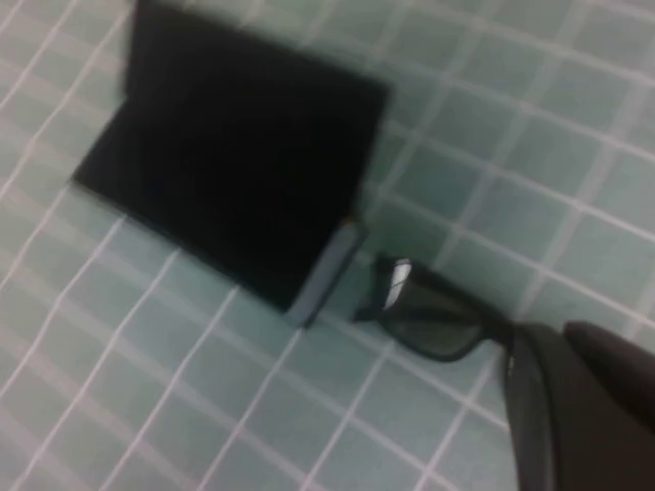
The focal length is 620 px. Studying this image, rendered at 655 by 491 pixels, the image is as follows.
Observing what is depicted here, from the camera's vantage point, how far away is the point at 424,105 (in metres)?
0.382

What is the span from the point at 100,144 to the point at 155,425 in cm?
17.5

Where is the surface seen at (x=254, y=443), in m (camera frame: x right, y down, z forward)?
(-0.039, 0.101, 0.342)

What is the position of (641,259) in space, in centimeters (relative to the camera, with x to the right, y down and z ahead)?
(16.2, 0.0, 32.2)

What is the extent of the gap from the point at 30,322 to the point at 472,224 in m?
0.285

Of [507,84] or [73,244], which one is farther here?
[73,244]

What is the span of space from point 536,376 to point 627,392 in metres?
0.018

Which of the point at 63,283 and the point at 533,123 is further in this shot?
the point at 63,283

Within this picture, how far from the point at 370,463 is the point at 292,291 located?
0.323 ft

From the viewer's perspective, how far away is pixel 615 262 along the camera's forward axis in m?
0.324

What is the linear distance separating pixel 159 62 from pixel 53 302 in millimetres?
168

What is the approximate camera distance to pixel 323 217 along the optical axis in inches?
12.87

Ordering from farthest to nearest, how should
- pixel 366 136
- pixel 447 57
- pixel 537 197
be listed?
pixel 447 57, pixel 537 197, pixel 366 136

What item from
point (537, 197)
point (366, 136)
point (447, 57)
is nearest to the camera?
point (366, 136)

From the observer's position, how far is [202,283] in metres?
0.381

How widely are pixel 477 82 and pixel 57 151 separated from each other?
292 millimetres

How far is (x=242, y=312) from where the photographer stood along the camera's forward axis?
0.368 meters

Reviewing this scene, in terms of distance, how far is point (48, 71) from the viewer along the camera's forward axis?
47.4 centimetres

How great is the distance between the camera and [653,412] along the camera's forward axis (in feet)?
0.259

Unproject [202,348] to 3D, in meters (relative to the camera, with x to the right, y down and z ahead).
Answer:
(-0.073, 0.053, 0.367)

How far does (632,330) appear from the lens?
1.023 ft

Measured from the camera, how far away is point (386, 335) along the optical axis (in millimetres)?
342

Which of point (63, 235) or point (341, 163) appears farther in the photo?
point (63, 235)
